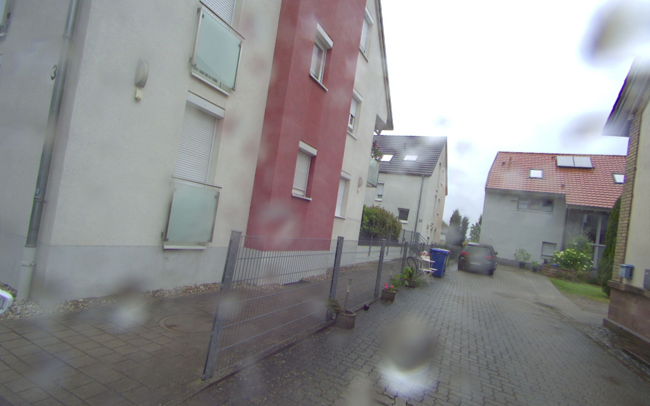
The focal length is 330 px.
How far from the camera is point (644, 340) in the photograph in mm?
6817

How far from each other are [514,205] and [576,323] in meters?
20.0

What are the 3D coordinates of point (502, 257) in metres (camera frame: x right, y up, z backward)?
(13.98, -3.51, -26.49)

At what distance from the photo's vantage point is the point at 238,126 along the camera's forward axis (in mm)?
6730

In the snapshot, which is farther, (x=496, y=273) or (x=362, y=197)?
(x=496, y=273)

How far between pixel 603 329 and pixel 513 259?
19.6 m

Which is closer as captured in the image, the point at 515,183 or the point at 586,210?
the point at 586,210

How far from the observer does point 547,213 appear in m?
25.4

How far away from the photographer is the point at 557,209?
2510cm

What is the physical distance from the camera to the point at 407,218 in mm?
28181

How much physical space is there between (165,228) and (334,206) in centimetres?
532

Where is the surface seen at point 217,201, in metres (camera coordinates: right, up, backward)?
(-2.07, 0.19, -6.33)

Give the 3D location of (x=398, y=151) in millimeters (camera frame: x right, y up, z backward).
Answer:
(6170, 4995, -28765)

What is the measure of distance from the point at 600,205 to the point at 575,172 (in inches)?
197

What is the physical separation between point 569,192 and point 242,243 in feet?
86.2

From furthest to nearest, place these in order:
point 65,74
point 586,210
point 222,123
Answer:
point 586,210 → point 222,123 → point 65,74

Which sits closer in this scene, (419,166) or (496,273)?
(496,273)

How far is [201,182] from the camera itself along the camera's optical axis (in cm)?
630

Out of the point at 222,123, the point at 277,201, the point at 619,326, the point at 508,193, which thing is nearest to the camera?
the point at 222,123

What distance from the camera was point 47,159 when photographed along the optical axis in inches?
164

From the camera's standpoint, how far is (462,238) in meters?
35.6

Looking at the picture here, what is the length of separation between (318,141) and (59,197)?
5.68 metres

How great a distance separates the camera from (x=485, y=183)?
27.2 m
